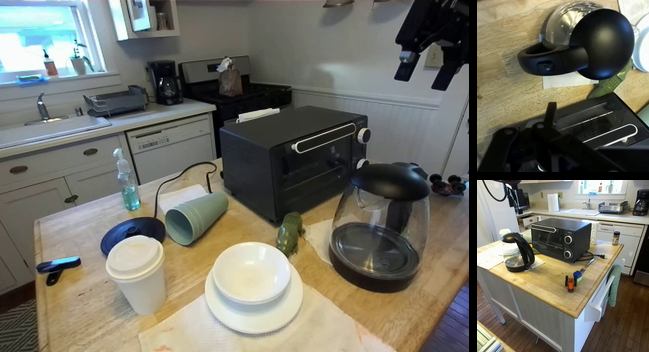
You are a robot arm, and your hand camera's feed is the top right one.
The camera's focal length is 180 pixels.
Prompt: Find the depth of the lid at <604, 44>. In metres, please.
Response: Approximately 0.271m

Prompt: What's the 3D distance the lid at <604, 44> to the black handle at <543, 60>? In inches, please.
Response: Approximately 3.9in

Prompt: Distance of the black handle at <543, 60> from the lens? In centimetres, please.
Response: Approximately 28.0cm

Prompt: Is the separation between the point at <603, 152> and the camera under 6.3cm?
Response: No

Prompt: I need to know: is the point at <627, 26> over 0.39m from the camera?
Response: No

